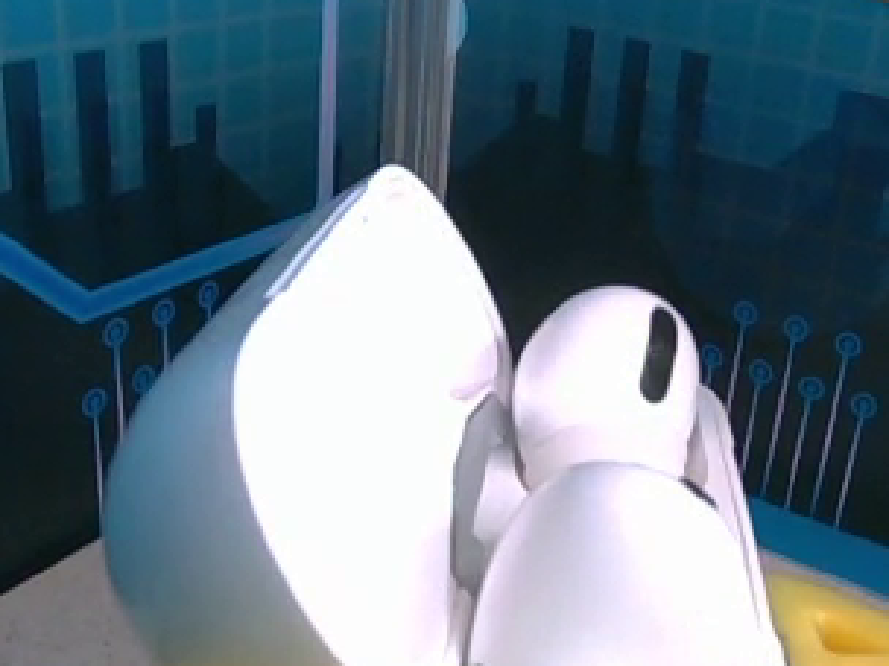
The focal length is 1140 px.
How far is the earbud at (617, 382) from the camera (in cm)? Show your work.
Actual size ≈ 1.4 cm
Edges: (514, 393), (700, 375)
Apparent size = sqrt((700 - 514)^2 + (393 - 375)^2) = 187 px
Depth = focal length * actual size / apparent size = 1140 * 1.4 / 187 = 8.5 cm
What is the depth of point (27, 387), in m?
0.625
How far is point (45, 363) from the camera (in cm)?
63.3
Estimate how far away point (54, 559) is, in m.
0.670
